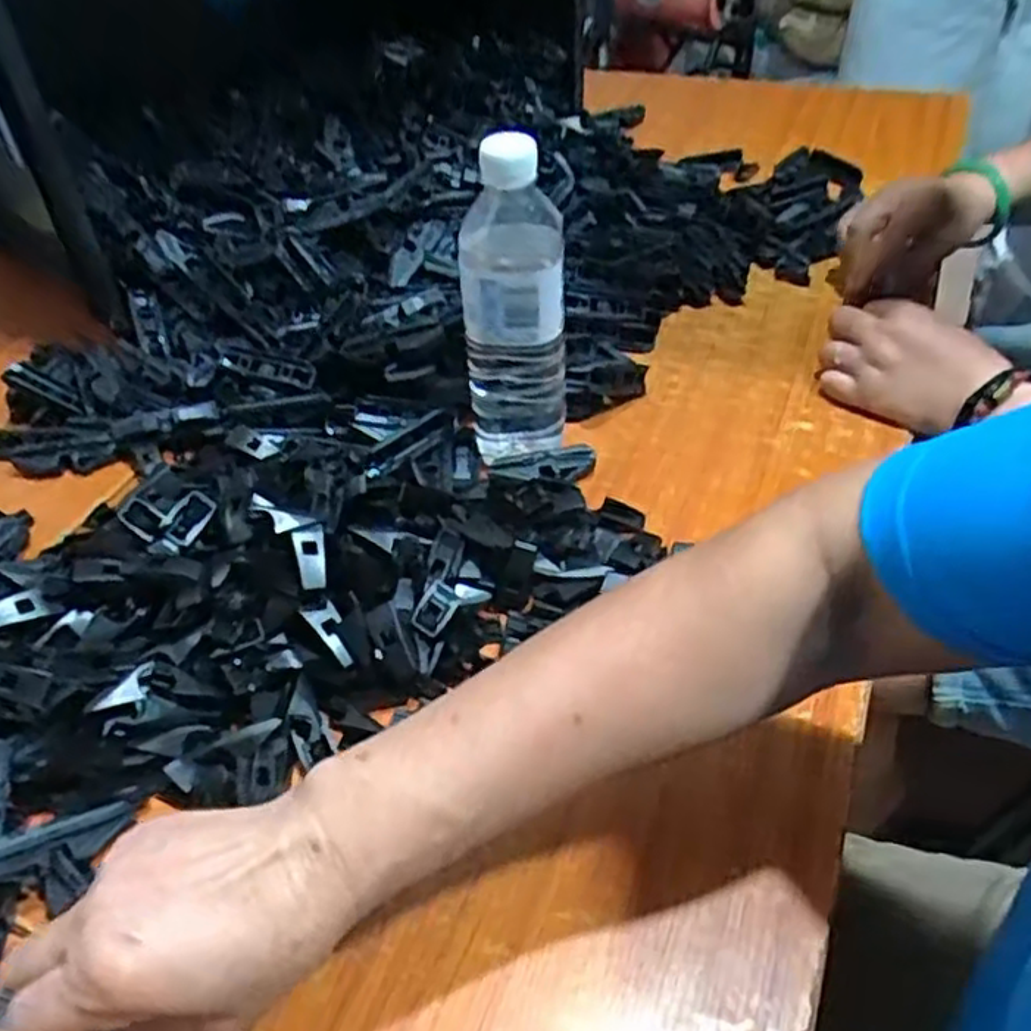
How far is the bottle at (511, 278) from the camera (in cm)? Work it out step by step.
Endpoints: (511, 131), (511, 458)
Physical size ≈ 20.7 cm
Size in the image = 458 − 131 = 327 px
Focal length ≈ 890 px
Depth = focal length × physical size ÷ size in the image = 890 × 20.7 ÷ 327 = 56.3 cm
